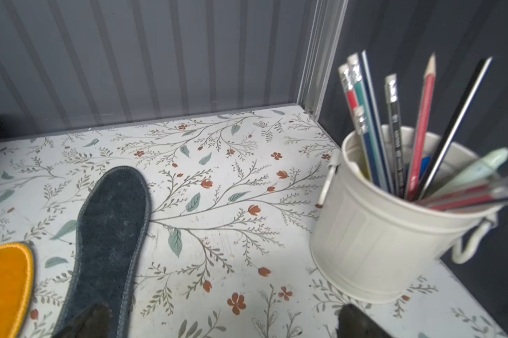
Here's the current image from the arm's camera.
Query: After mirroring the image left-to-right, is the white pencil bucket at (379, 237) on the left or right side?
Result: Left.
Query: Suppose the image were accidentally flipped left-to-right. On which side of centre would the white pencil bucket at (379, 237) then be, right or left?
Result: Left.
